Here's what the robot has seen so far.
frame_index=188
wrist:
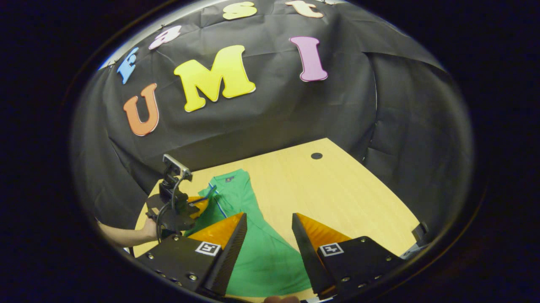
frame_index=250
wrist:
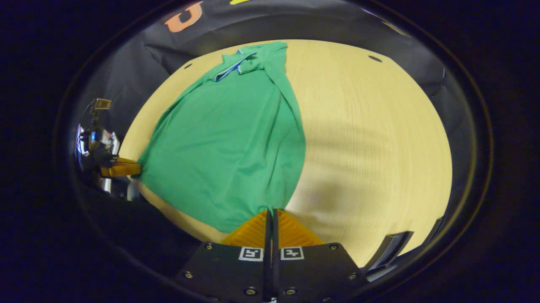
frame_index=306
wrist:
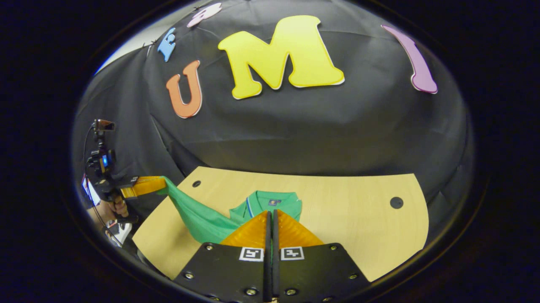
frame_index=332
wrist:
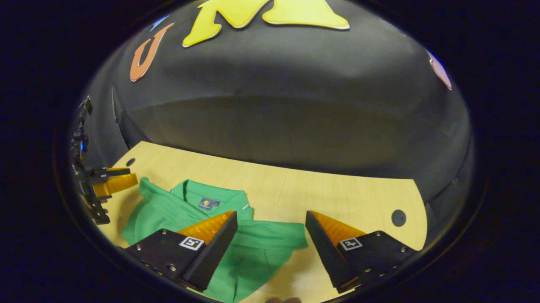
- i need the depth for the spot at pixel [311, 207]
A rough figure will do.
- 22 centimetres
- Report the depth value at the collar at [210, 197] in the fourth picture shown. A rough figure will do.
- 24 centimetres
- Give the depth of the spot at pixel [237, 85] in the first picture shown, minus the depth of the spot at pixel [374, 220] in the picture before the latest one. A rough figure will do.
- 27 centimetres
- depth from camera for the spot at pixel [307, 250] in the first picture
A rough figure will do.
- 8 centimetres
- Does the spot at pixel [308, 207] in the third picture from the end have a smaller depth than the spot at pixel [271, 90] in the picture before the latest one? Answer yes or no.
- yes
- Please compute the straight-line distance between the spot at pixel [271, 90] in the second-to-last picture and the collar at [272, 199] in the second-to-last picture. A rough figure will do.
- 40 centimetres
